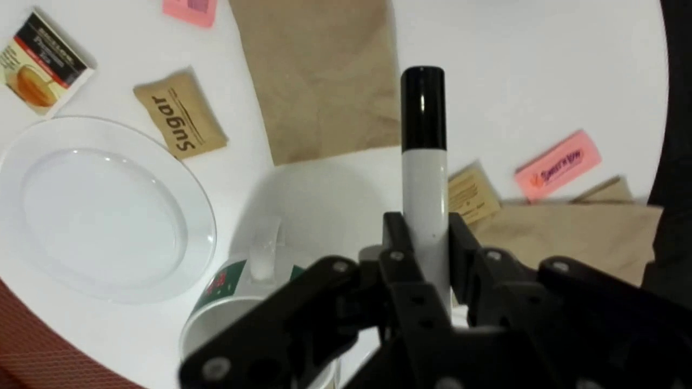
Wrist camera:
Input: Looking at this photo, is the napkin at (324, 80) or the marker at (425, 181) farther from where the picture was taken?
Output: the napkin
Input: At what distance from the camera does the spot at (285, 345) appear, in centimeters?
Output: about 9.1 cm
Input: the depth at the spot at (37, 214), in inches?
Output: about 13.5 in
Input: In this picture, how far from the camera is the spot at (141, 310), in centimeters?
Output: about 39.8 cm
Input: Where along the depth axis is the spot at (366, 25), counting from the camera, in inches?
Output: about 10.7 in
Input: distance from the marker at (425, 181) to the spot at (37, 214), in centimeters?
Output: about 35.6 cm
